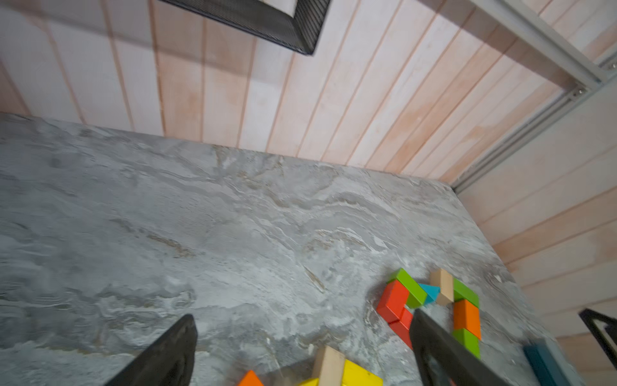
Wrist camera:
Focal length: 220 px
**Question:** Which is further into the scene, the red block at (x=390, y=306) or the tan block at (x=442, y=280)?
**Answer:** The farther one is the tan block.

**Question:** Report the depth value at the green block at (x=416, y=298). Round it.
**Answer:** Looks like 15 inches.

